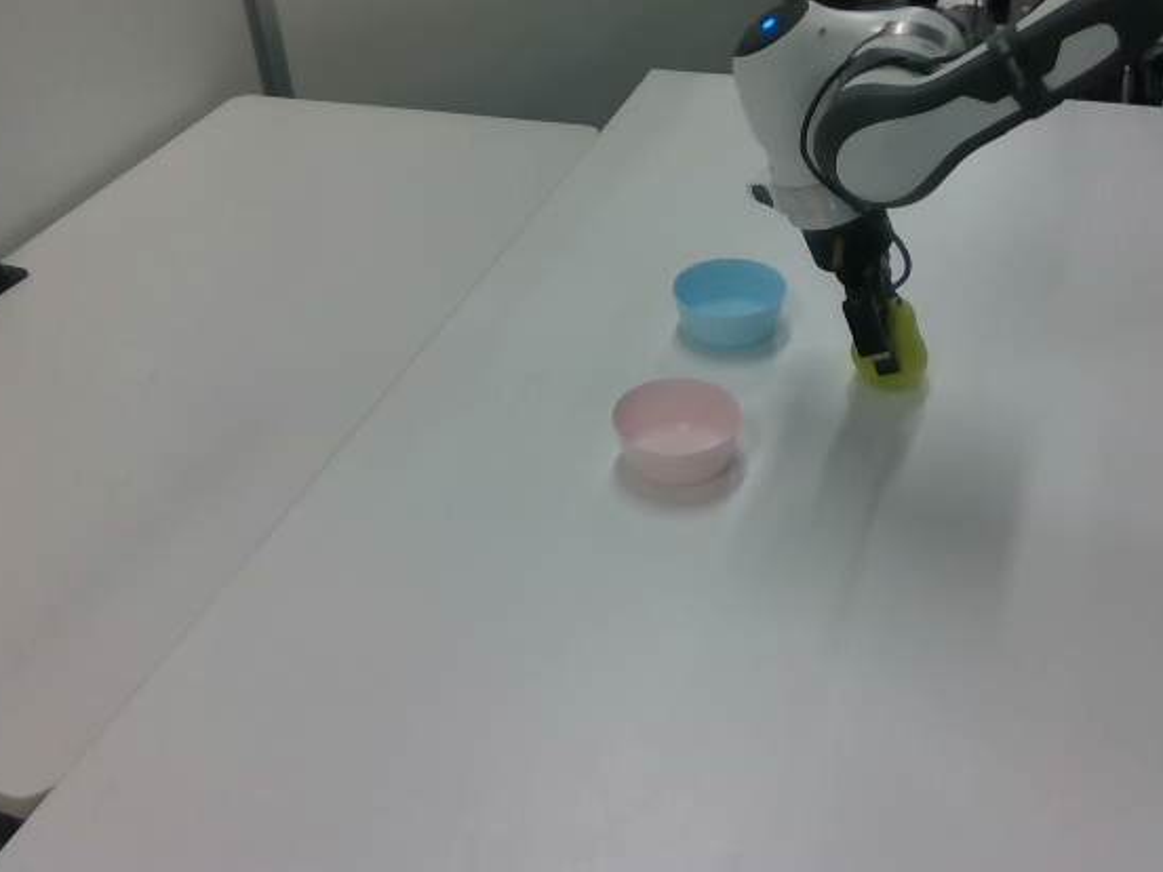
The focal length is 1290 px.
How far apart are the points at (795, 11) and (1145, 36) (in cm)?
26.7
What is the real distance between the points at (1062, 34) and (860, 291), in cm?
32.0
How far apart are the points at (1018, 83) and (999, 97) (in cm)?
1.6
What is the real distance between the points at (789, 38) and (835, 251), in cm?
20.4
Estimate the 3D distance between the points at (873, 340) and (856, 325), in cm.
3.5
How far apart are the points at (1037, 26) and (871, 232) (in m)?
0.272
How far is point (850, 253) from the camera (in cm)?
112.4
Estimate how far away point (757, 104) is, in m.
1.041
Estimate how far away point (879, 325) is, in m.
1.129
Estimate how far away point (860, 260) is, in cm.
112.7
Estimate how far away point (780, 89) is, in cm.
102.2
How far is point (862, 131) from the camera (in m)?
0.935
